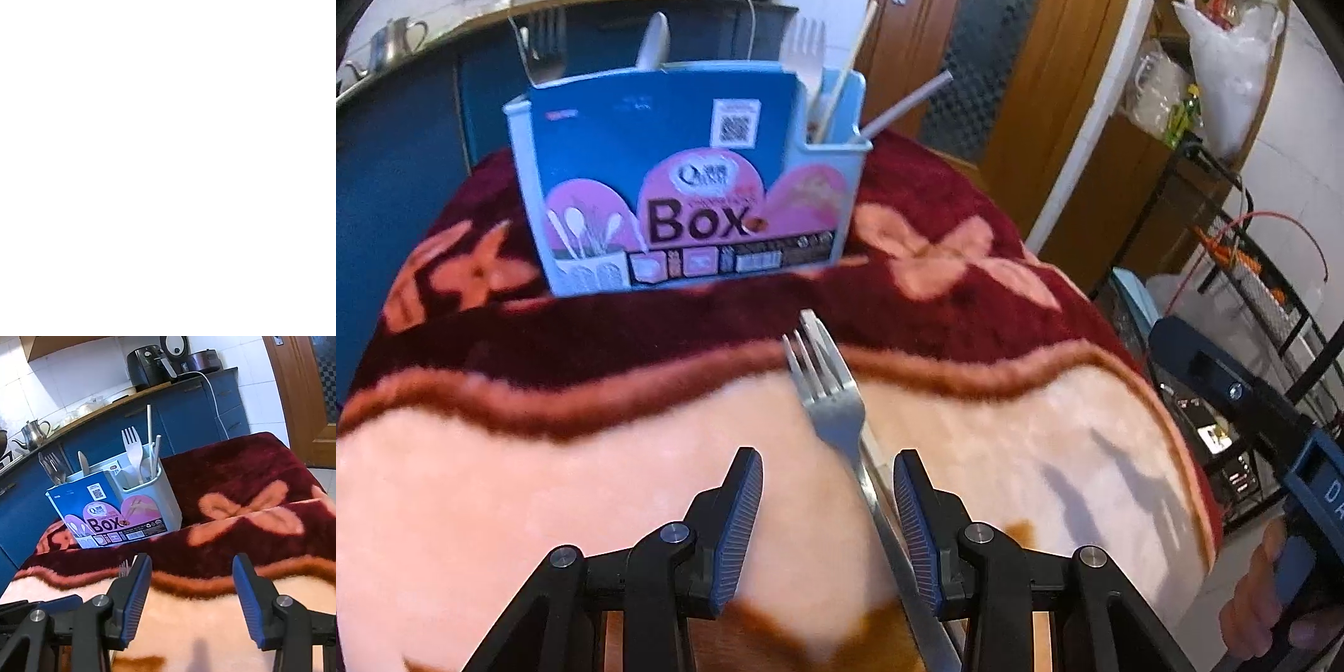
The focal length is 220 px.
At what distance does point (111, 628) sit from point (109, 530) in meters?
0.256

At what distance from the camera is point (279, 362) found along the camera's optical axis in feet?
3.361

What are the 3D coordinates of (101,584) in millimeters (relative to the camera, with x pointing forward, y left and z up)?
(264, 87, -102)

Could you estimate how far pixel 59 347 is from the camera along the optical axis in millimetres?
954

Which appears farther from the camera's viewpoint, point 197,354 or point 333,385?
point 197,354

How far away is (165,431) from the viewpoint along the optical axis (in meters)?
1.004

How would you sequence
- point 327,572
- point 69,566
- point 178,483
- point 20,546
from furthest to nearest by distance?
point 20,546
point 178,483
point 69,566
point 327,572

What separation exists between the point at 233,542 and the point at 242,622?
98 mm

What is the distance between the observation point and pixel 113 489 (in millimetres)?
281

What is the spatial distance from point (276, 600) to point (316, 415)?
143.9cm

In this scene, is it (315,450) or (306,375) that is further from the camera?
(315,450)

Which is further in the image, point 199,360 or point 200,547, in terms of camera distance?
point 199,360

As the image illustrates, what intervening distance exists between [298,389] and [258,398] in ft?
1.015

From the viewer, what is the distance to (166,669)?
0.143 metres

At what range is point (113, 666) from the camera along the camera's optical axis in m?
0.159

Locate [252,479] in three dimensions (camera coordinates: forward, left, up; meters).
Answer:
(0.333, -0.133, 0.038)

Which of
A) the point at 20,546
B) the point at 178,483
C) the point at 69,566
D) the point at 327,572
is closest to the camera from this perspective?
the point at 327,572

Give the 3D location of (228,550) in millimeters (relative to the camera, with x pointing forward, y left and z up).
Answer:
(232, -65, -51)

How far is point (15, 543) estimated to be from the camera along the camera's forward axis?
0.632 meters

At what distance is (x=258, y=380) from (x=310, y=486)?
1295 millimetres

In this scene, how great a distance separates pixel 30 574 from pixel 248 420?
1584mm

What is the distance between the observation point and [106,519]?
12.06 inches

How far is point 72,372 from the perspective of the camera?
109.4cm
